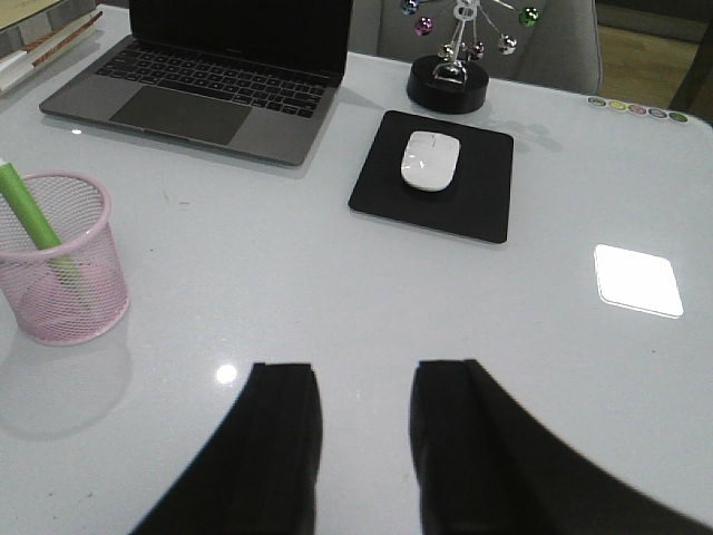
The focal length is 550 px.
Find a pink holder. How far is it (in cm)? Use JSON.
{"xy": [65, 292], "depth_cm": 38.0}
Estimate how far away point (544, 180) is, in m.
0.631
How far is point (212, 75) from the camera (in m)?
0.705
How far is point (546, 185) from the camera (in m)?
0.625
